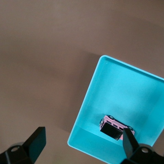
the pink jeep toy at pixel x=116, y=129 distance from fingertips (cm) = 31.1
